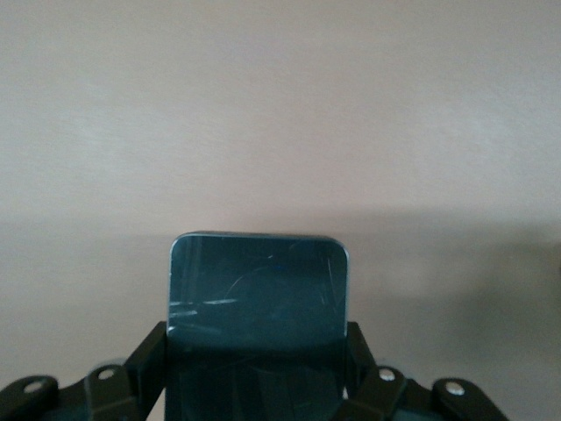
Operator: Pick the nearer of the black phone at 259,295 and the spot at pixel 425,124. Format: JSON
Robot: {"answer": "black phone at 259,295"}
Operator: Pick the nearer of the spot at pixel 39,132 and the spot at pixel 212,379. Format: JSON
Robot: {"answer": "spot at pixel 212,379"}
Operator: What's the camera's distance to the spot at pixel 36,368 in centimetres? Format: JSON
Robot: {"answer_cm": 21.6}
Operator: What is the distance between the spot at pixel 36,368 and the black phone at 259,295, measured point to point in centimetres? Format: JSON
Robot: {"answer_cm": 18.5}
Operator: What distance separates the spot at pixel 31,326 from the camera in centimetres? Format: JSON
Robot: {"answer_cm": 21.4}
